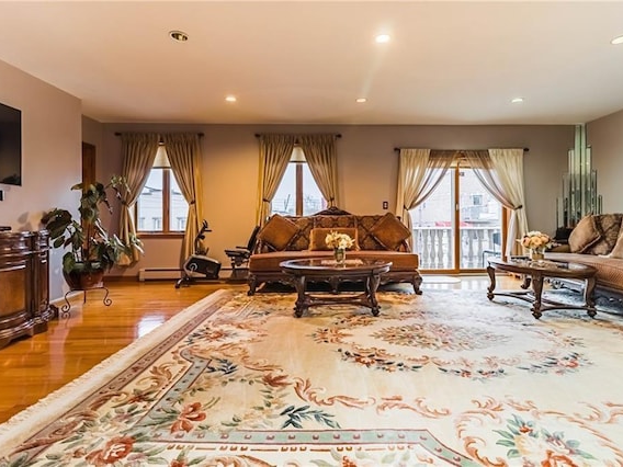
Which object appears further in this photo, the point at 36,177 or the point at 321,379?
the point at 36,177

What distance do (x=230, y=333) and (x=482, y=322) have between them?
7.43 ft

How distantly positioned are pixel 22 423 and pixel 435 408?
6.64 feet

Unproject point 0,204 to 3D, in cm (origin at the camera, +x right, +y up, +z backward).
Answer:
(-313, 29, -378)

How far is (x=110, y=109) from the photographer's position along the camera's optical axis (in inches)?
215

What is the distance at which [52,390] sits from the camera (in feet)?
7.19

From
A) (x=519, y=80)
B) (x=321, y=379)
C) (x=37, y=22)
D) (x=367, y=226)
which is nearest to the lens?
(x=321, y=379)

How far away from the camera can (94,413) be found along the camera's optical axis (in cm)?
188

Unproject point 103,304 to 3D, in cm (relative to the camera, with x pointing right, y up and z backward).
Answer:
(-250, -85, -452)

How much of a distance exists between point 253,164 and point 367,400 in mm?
5024

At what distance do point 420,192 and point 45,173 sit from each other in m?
5.47

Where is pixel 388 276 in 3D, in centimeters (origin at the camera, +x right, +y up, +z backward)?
(99, -55, -478)

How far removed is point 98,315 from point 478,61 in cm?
478

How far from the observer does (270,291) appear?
16.8 feet

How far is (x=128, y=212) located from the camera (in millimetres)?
6196

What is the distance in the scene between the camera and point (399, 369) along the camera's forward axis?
94.3 inches

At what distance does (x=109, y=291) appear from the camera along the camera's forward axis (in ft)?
17.6

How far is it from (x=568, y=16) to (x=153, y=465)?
4021 millimetres

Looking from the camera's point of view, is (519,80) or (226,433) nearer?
(226,433)

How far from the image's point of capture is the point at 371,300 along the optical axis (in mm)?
3812

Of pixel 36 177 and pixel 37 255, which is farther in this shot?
pixel 36 177

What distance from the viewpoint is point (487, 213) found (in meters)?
6.84

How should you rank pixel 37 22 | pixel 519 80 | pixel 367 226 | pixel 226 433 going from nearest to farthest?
pixel 226 433 → pixel 37 22 → pixel 519 80 → pixel 367 226
